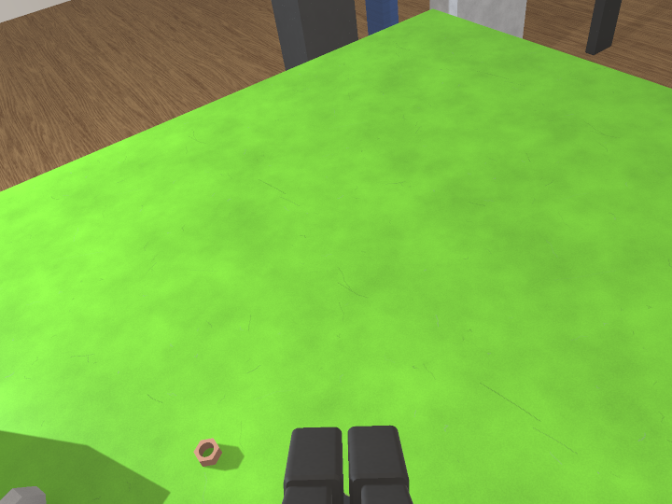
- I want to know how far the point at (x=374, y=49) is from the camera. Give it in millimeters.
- Approximately 665 mm.
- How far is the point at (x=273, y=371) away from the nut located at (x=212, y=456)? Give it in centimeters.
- Roughly 7 cm.
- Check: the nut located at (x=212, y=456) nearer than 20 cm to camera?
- No.
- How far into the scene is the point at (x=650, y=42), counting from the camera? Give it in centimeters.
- About 239 cm from the camera.
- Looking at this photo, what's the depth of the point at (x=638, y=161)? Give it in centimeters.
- The camera is 44 cm from the point at (x=638, y=161).
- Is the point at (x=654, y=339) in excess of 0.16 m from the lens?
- Yes.
